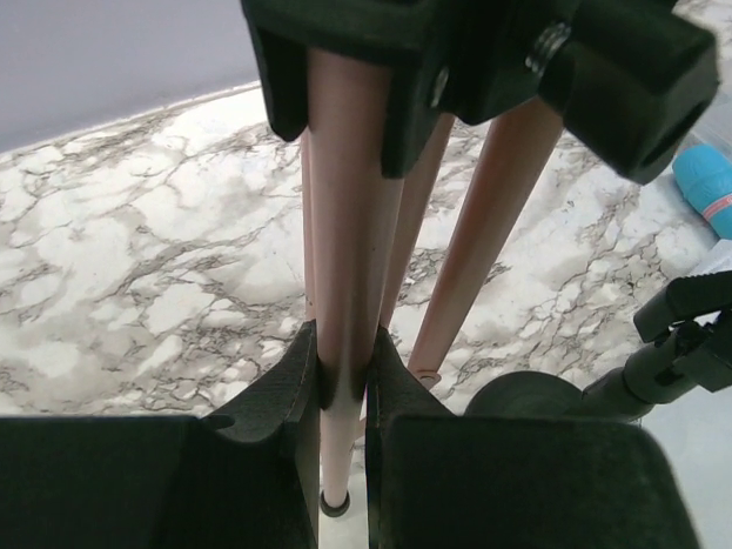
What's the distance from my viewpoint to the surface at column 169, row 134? 50cm.
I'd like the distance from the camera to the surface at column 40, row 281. 41cm.
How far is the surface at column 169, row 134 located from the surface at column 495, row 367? 41cm.
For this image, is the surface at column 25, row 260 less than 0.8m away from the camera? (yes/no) Yes.
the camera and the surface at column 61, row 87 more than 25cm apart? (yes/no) Yes.
